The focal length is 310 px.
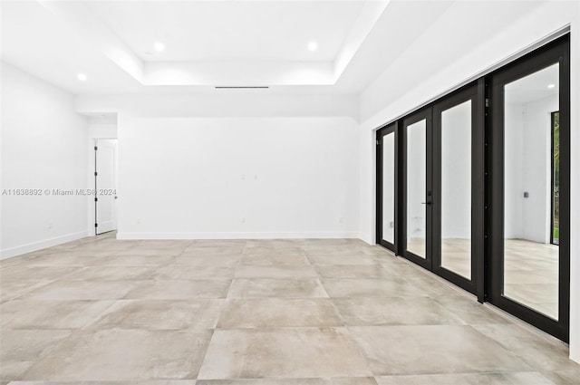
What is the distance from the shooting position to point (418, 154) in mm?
5262

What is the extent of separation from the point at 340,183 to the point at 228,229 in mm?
3145

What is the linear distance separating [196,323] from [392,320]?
74.3 inches

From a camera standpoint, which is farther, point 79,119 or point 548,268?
point 79,119

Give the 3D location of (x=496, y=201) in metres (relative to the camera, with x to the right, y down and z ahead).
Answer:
(2.26, 0.10, 3.40)

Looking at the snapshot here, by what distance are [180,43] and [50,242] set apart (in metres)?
5.32

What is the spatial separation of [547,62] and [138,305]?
469cm

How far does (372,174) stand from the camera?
23.4 feet

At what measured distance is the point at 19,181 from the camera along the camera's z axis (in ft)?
20.5

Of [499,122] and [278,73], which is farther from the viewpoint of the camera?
[278,73]

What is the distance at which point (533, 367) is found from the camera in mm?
2205

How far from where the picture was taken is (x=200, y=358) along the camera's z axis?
2.33 metres

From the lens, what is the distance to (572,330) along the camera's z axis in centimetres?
229

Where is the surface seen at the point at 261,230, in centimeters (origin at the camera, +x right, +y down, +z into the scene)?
(-74, 99, 808)

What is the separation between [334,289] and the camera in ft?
13.0

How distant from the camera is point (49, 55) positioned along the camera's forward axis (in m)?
5.61

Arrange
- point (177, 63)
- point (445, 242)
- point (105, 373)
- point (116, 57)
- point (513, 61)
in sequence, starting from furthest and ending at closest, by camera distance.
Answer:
point (177, 63)
point (116, 57)
point (445, 242)
point (513, 61)
point (105, 373)

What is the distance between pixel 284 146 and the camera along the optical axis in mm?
8078

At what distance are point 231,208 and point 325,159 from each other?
2765 millimetres

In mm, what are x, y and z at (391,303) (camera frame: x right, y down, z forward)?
(1124, 1240, 3451)

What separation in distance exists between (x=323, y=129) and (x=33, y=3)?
591 centimetres

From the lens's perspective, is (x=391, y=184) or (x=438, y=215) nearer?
(x=438, y=215)

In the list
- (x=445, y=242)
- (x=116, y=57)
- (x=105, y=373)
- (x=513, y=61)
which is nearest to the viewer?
(x=105, y=373)
